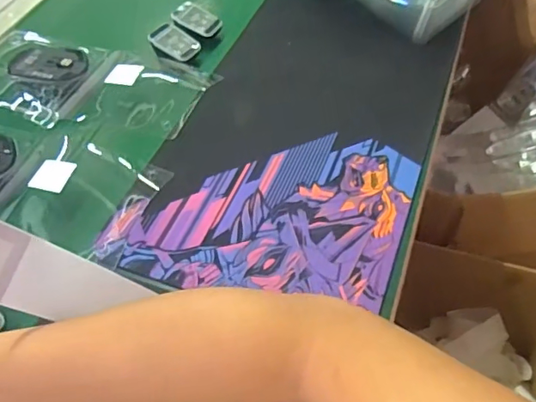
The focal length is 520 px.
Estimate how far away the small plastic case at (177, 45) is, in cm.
72.4
